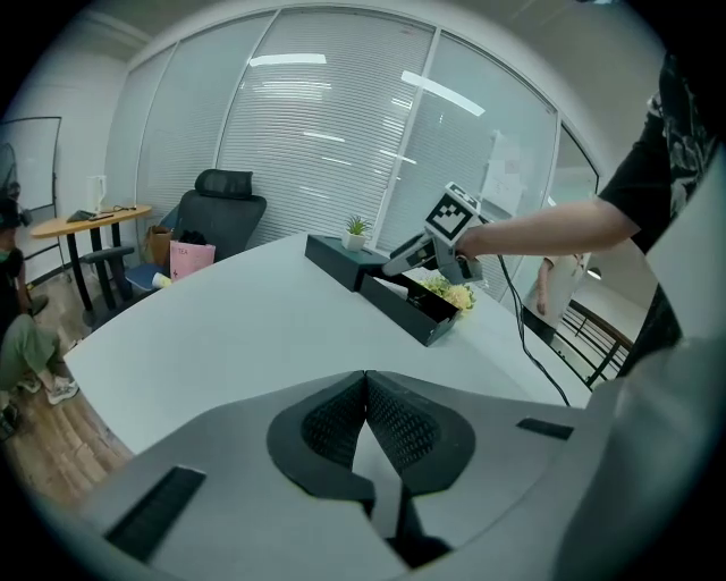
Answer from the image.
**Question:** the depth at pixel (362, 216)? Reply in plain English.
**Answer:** Depth: 93.1 cm.

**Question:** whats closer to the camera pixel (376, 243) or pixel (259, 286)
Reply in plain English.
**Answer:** The closer one is pixel (259, 286).

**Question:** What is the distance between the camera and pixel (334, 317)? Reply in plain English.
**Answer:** 28.0 cm from the camera.

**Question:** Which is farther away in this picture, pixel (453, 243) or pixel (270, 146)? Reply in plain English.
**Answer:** That would be pixel (270, 146).

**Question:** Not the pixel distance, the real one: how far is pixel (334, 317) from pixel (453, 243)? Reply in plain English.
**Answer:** approx 22.3 cm

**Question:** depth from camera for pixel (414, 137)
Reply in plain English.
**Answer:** I'd estimate 75.3 cm.

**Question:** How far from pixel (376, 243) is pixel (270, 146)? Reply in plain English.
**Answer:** It's about 85.0 cm.

